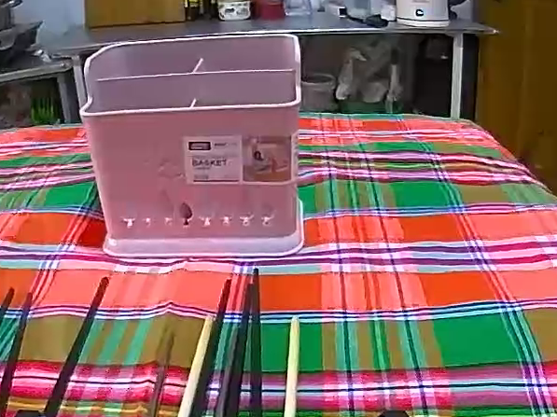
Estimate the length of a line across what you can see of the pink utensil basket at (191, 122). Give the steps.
Physical size: about 13.8 cm
Edge pixels: (90, 150), (296, 144)
Apparent size = sqrt((296 - 90)^2 + (150 - 144)^2) = 206 px
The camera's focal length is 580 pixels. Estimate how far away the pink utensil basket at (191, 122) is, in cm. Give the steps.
Depth = focal length * physical size / apparent size = 580 * 13.8 / 206 = 38.9 cm
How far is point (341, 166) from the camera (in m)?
0.494
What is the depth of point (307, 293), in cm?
35.4
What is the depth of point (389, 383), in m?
0.277
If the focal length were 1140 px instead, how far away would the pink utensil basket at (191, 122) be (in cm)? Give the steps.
Depth = focal length * physical size / apparent size = 1140 * 13.8 / 206 = 76.4 cm
